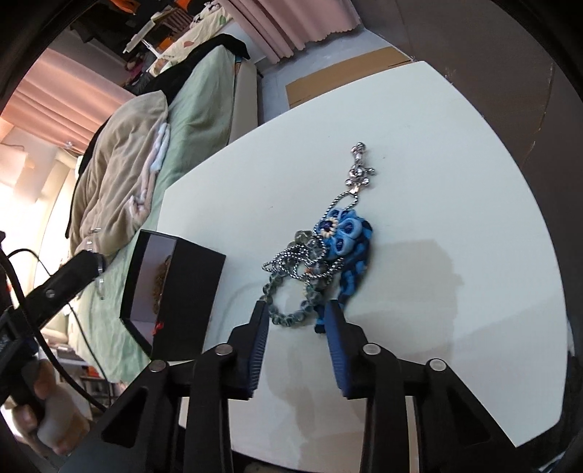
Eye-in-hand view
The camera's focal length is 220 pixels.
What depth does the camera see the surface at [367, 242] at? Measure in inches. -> 6 inches.
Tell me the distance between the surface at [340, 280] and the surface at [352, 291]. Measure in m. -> 0.01 metres.
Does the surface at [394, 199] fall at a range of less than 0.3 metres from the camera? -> Yes.
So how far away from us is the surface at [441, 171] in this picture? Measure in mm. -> 129 millimetres.
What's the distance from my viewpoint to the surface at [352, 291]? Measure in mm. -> 141 millimetres.
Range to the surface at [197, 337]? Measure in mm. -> 194 millimetres.
